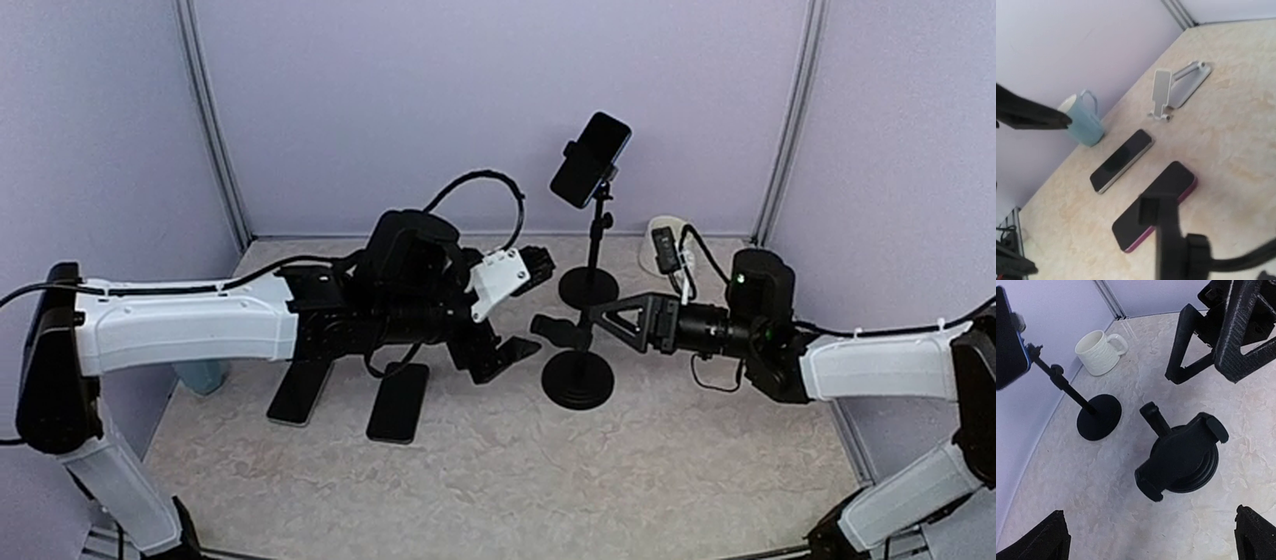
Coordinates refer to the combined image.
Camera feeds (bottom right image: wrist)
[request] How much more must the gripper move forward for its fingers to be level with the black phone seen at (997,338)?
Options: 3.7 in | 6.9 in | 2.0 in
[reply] 6.9 in
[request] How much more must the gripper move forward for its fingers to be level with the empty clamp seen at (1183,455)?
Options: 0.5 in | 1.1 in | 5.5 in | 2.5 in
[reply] 2.5 in
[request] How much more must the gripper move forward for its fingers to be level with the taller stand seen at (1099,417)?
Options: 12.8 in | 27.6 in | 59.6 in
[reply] 12.8 in
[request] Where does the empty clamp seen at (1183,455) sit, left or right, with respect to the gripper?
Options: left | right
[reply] right
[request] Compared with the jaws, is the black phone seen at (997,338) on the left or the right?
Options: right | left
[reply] left
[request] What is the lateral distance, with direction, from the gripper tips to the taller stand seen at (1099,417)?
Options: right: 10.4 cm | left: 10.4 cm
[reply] left: 10.4 cm
